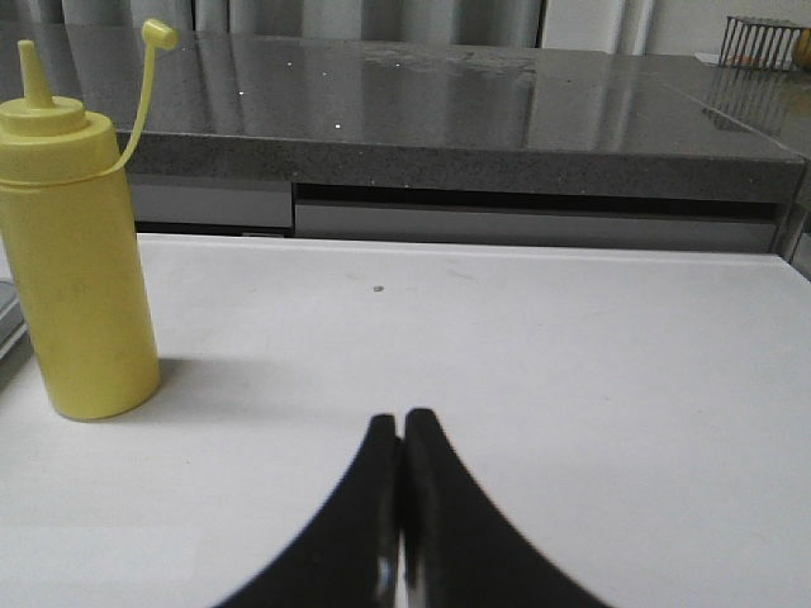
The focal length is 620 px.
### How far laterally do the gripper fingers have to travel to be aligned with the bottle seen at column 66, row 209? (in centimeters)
16.1 cm left.

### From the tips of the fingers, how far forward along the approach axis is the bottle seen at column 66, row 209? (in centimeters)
18.9 cm.

